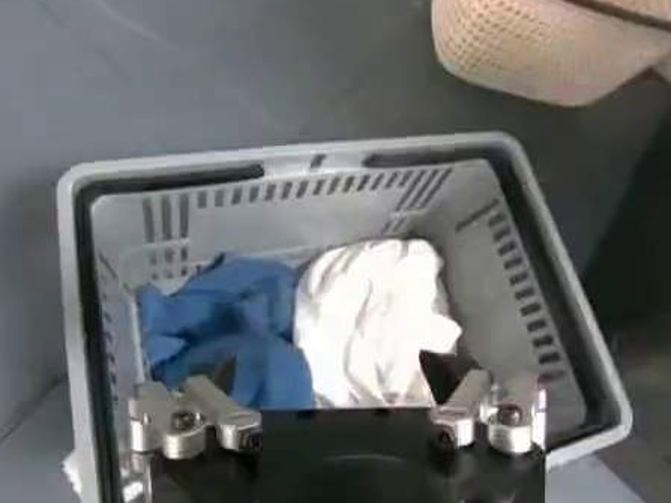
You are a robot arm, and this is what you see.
Measured from the camera, the spot at (542,189) is 84.4 cm away.
The 3D distance between the grey laundry basket at (551,314) and the spot at (204,36) comes to 62.8 cm.
The distance between the camera and the grey laundry basket at (551,314) comes out to 48.8 cm.
The spot at (380,358) appears at a camera distance of 55.0 cm.
Depth-wise, of the spot at (386,155) and the spot at (646,494), the nearer is the spot at (386,155).
From where the picture was taken, the spot at (614,491) is about 66.8 cm away.
